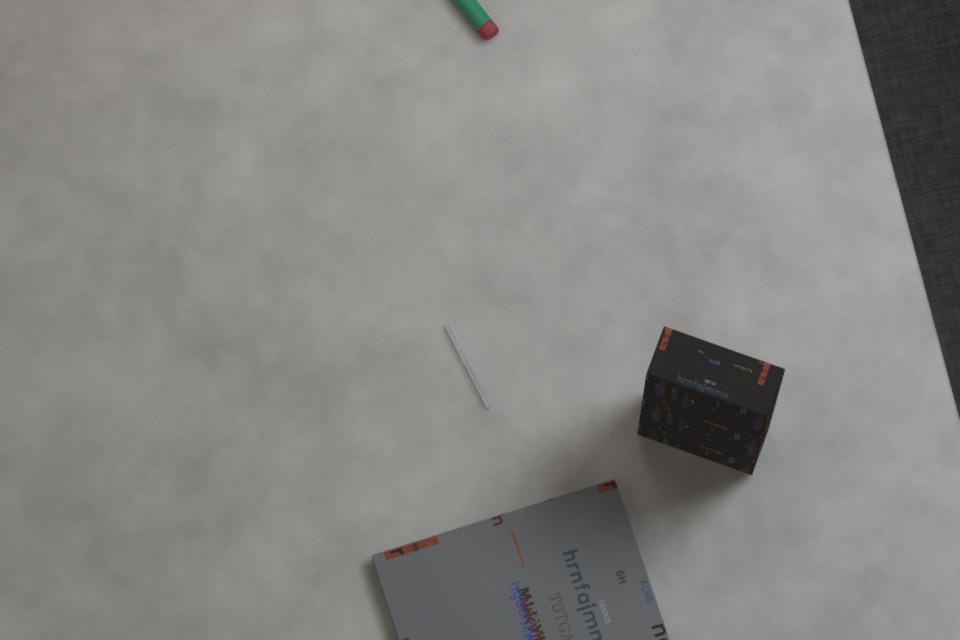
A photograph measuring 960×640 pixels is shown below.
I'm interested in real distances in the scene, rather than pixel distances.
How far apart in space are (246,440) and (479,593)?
0.222 metres

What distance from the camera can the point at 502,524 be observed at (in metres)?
3.157

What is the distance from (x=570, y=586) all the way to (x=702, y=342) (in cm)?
24.6

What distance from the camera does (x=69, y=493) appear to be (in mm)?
3178

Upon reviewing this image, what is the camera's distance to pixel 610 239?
10.608ft

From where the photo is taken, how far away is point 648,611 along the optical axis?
313.8 centimetres

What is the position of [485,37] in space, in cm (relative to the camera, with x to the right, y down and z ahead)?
(0.4, -22.7, 326.8)

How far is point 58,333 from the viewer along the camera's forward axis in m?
3.213

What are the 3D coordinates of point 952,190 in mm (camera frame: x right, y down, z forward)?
(466, -128, 4014)

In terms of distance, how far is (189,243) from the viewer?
10.606 feet

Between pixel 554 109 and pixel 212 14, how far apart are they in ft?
0.944

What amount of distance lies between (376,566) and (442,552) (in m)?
0.052

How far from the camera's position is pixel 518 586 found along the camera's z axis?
314.4 centimetres

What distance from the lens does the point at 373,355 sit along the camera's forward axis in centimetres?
320.8

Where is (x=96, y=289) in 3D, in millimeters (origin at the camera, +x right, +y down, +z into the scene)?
(-304, -24, 3223)

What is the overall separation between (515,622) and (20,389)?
43.3 cm

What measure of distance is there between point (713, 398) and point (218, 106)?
0.514 meters

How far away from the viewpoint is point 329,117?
326.1 centimetres
